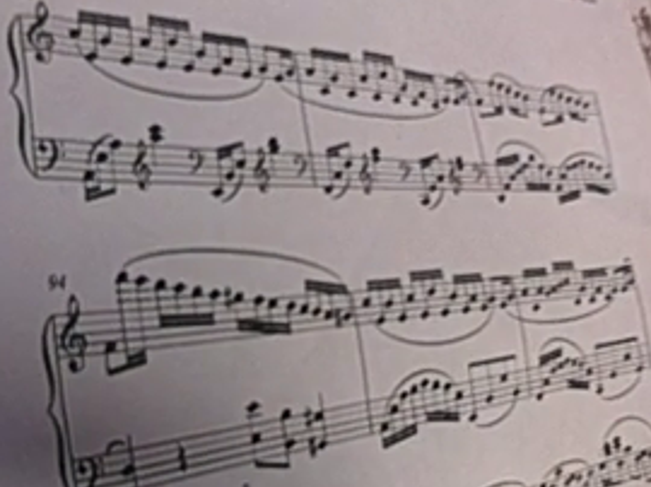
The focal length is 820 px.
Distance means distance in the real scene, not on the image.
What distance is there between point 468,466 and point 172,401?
0.072 m

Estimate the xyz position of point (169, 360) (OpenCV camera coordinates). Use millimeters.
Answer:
(-24, 18, 124)

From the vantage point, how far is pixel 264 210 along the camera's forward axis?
142mm

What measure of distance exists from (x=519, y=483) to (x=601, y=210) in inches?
3.37

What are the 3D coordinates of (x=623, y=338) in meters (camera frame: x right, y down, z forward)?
(0.083, 0.025, 0.219)

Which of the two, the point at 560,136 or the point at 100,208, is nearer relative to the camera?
the point at 100,208

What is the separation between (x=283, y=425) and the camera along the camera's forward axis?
13.6 centimetres

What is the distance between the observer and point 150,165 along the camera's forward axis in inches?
5.06

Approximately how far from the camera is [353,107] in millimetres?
164

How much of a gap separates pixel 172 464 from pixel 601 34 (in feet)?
0.661

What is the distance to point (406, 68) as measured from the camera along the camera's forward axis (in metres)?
0.178

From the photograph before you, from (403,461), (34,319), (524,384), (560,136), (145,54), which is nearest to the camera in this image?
(34,319)

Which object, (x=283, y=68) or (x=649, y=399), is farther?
(x=649, y=399)

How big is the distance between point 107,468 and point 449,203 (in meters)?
0.096

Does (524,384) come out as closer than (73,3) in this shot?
No

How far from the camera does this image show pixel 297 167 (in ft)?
0.491

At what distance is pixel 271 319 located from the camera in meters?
0.138

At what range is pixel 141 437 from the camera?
0.118 metres

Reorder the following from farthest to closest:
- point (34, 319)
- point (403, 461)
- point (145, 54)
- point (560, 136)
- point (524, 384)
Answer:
point (560, 136)
point (524, 384)
point (403, 461)
point (145, 54)
point (34, 319)

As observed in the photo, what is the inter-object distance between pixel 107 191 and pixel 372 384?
6.1 cm

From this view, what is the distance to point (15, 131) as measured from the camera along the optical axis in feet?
0.373

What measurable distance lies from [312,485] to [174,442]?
0.028 metres

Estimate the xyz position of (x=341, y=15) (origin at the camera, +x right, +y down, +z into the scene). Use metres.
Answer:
(0.004, -0.048, 0.168)
